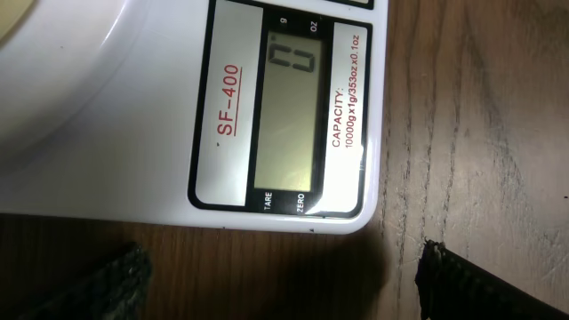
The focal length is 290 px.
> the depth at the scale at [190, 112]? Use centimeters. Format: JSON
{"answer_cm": 8.9}
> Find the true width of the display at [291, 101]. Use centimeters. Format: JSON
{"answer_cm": 1.9}
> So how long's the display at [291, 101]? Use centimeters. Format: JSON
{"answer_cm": 5.2}
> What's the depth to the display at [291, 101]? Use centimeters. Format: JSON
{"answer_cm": 9.6}
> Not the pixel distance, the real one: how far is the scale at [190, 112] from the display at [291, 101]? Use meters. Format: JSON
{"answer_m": 0.032}
